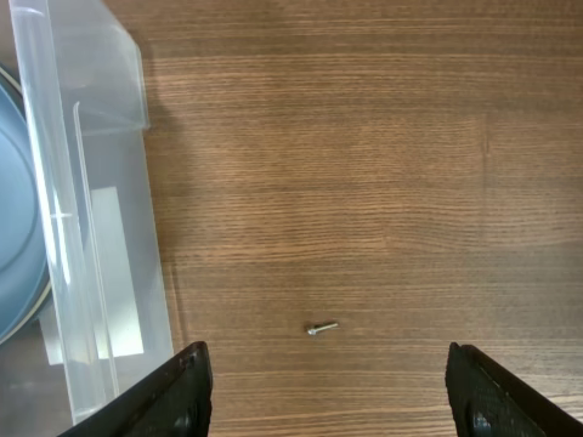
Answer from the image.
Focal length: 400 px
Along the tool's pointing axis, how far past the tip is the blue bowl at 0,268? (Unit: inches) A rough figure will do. Estimated 6 in.
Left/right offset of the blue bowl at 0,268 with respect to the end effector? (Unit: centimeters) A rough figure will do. 24 cm left to line up with the blue bowl at 0,268.
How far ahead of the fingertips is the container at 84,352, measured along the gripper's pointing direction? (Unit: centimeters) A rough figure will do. Around 5 cm forward.
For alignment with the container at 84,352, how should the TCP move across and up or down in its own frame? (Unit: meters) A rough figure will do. To line the gripper up with the container at 84,352 in its own frame, it should move 0.10 m left and 0.05 m down.
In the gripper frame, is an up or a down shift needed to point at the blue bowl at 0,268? To aim directly at the blue bowl at 0,268, the end effector must shift, in its own frame, down.
